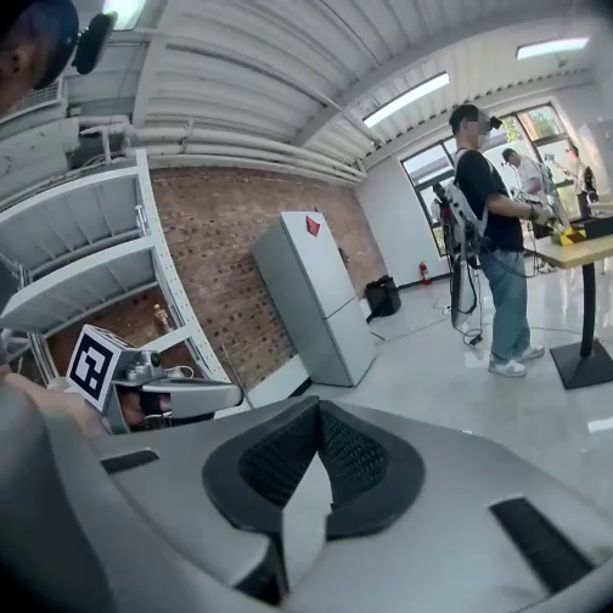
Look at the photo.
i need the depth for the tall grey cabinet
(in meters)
1.32 m.
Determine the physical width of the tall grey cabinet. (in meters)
0.70 m.
